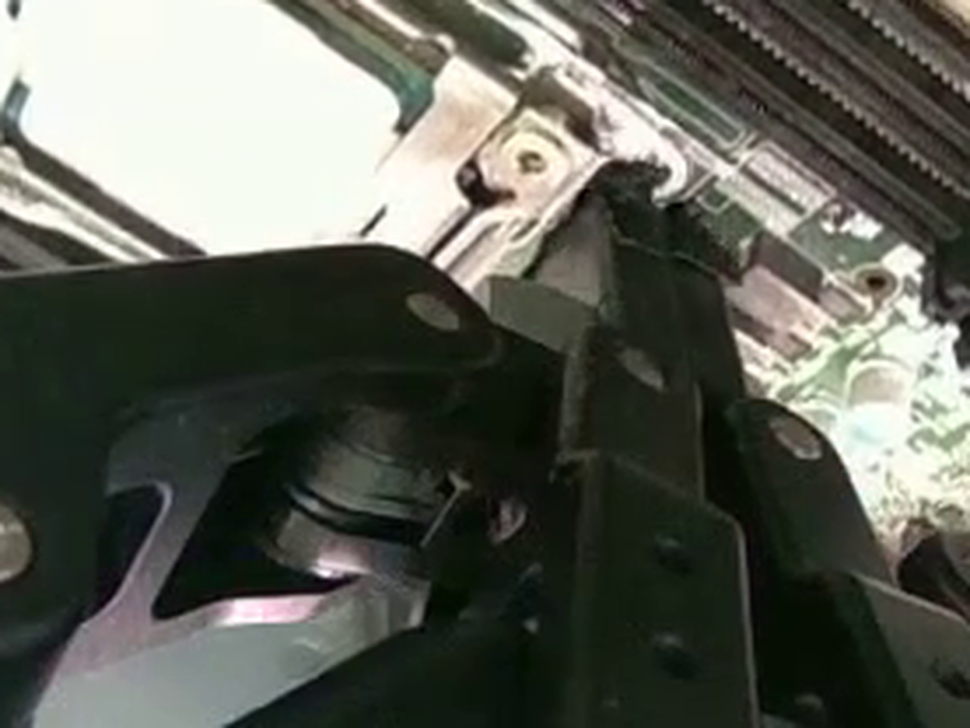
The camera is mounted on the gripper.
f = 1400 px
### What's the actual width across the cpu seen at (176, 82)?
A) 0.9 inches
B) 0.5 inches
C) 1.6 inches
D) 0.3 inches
C

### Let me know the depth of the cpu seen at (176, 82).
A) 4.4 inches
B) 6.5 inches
B

